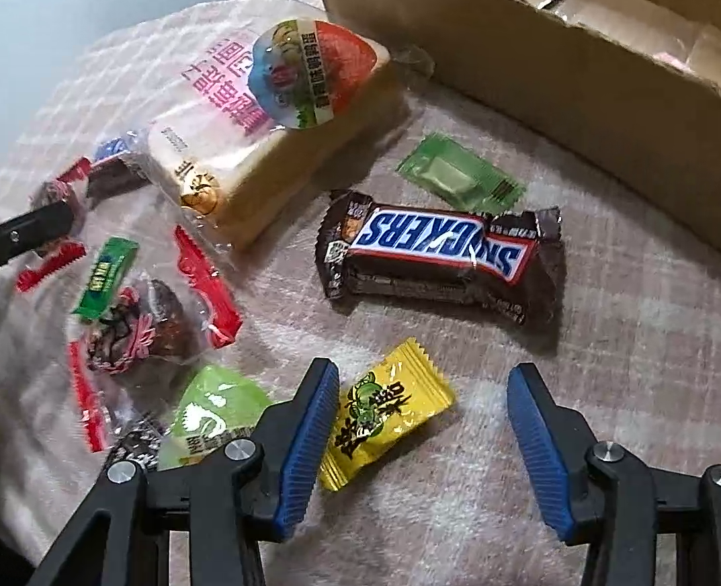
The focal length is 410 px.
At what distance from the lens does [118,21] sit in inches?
15.84

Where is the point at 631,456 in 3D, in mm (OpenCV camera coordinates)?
(54, 35, 67)

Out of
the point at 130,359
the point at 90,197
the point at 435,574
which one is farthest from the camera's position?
the point at 90,197

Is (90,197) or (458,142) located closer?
(458,142)

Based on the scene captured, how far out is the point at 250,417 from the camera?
121 mm

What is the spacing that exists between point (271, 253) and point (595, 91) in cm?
13.1

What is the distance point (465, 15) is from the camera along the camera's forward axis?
11.7 cm

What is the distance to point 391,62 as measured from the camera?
153mm

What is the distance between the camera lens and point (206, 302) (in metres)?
0.138

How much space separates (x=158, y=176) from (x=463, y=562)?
186 mm

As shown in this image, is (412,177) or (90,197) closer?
(412,177)

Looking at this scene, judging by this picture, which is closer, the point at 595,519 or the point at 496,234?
the point at 595,519

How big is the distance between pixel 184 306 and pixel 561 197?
6.11 inches

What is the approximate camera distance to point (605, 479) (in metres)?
0.064

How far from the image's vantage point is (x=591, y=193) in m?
0.134

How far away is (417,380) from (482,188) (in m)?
0.074

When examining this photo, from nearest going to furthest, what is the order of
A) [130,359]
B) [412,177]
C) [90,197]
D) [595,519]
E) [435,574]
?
[595,519] → [435,574] → [130,359] → [412,177] → [90,197]

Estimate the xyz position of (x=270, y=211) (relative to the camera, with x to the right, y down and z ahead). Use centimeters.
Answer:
(-3.5, -3.1, 15.6)

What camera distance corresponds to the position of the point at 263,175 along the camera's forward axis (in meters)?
0.146

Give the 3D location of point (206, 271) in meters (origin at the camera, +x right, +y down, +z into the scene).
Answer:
(-0.055, -0.007, 0.142)

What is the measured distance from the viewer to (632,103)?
94mm

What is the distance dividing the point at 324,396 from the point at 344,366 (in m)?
0.028

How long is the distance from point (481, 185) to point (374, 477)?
10.8 centimetres
